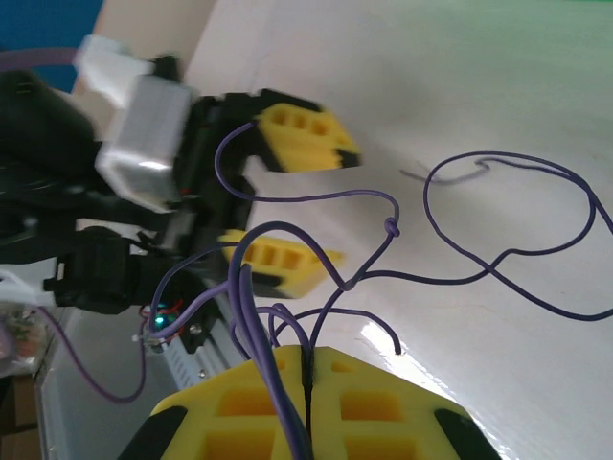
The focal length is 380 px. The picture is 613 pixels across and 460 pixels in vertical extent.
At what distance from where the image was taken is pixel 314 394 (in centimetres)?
6.8

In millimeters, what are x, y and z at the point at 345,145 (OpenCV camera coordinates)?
(23, -49, 218)

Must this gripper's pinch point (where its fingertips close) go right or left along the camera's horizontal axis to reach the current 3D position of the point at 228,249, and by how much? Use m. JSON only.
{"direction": "left", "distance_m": 0.040}

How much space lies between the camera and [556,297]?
0.214 metres

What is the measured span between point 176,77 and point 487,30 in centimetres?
23.2

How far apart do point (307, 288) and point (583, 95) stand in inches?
7.89

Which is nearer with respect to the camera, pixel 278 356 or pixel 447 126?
pixel 278 356

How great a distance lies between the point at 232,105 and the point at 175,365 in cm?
36.8

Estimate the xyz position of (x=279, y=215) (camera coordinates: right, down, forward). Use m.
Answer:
(-0.026, -0.015, 0.389)

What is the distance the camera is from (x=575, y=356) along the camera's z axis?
0.203m

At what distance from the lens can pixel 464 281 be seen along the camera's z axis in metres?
0.250

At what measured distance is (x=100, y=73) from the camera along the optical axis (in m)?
0.155

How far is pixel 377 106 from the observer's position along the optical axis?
32.7 centimetres

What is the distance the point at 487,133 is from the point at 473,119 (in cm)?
1.6

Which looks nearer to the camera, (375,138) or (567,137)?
(567,137)

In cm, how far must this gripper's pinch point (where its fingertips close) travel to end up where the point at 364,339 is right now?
21.2

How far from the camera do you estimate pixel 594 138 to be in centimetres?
21.5

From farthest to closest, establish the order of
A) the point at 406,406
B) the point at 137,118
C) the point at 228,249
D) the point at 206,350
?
the point at 206,350, the point at 228,249, the point at 137,118, the point at 406,406

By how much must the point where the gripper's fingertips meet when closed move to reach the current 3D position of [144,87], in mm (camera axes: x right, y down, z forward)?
(-66, -91, 57)

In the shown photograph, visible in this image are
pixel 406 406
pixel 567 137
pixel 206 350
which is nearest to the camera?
pixel 406 406

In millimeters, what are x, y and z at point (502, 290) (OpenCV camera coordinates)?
(123, 38, 233)

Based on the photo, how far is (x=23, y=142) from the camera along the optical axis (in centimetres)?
18.1

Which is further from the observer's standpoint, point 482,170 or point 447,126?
point 447,126

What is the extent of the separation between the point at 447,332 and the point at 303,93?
278 mm

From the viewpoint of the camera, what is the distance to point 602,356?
195mm

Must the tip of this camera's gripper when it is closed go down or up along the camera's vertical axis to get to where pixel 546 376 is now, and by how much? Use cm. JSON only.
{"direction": "down", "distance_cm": 4.9}

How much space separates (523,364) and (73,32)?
674 mm
